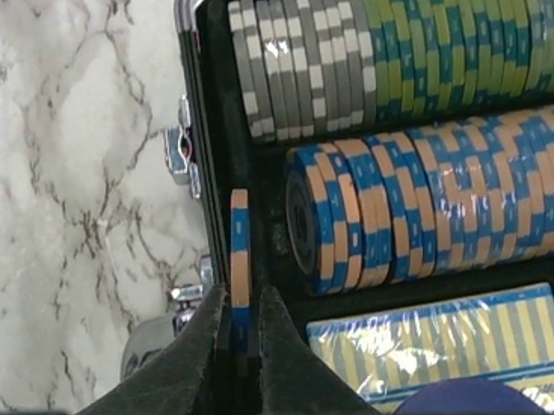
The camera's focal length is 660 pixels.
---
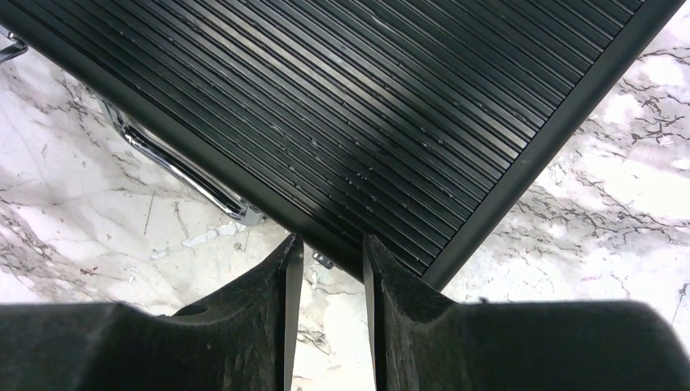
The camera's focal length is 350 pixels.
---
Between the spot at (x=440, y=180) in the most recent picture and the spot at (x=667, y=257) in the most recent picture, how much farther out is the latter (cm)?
About 5.0cm.
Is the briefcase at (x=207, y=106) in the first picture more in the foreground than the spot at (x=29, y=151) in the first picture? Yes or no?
yes
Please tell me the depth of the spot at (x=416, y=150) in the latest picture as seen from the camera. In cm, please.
Approximately 14.8cm.
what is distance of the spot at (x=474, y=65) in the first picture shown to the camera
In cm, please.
The camera is 16.9cm from the spot at (x=474, y=65) in the first picture shown.
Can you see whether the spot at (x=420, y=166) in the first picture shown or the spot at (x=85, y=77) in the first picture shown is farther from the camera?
The spot at (x=85, y=77) in the first picture shown, I'd say.
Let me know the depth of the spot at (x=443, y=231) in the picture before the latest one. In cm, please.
Estimated at 15.9cm.
